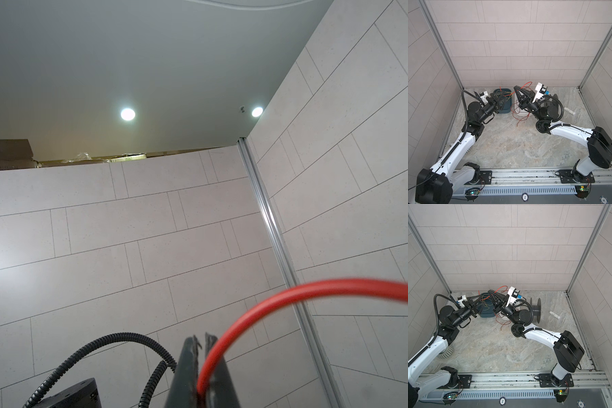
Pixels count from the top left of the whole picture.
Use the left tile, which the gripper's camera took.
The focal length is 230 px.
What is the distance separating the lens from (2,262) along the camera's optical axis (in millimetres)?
557

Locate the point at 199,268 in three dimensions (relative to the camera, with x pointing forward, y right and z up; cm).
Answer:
(68.9, -1.5, -18.6)

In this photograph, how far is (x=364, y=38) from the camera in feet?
1.601

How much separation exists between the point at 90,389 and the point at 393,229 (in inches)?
22.38

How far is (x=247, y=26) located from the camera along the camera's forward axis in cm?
54.6

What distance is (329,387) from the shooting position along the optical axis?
0.629m

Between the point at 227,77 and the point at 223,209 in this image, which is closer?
the point at 227,77

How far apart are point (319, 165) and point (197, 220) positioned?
384mm

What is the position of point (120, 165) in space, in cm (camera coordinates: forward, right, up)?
(75.1, -27.2, 11.6)

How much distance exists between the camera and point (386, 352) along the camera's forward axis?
1.638 ft

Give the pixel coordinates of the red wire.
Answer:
(347,287)

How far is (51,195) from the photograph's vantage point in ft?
2.148

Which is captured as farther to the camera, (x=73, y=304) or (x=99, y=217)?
(x=99, y=217)

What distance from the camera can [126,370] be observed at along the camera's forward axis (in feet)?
1.756

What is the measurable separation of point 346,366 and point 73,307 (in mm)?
735

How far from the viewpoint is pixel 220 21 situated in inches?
20.70

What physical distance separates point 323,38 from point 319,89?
0.336 feet

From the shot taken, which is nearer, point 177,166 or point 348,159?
point 348,159
